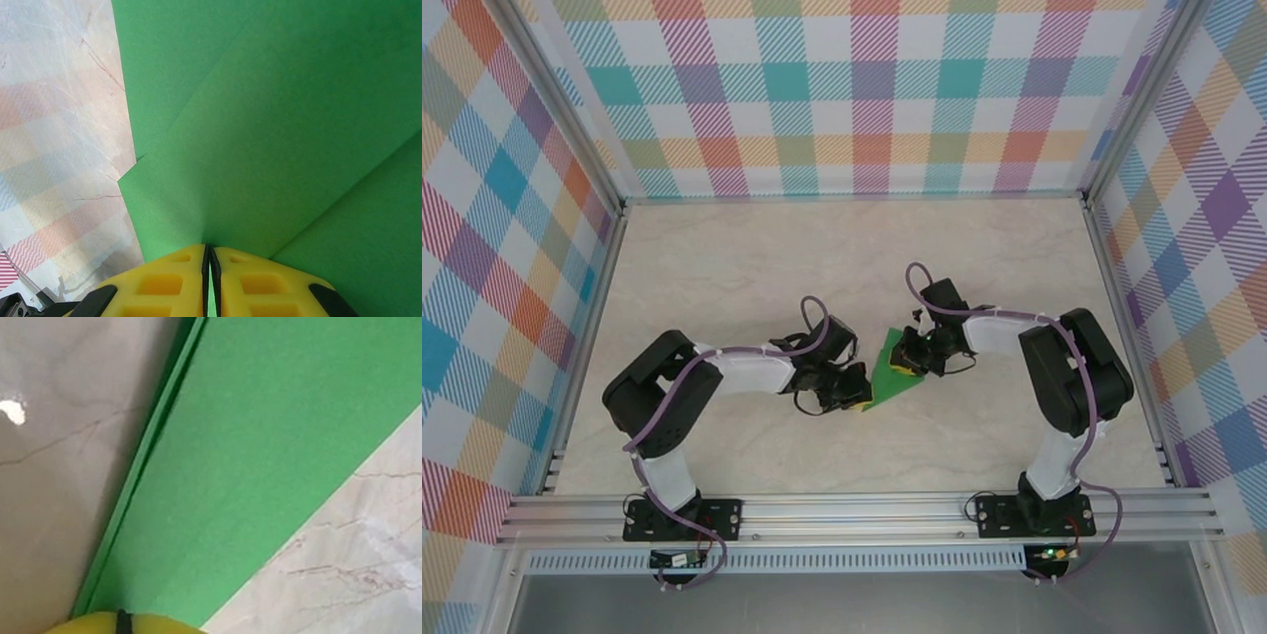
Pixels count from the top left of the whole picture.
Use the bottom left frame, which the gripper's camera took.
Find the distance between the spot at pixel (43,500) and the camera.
7.5 centimetres
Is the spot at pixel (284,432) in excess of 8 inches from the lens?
nope
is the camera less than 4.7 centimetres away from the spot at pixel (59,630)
nope
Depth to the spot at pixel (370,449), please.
13.0 centimetres
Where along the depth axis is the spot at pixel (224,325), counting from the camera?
8.2 centimetres
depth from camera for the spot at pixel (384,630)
19.5 centimetres
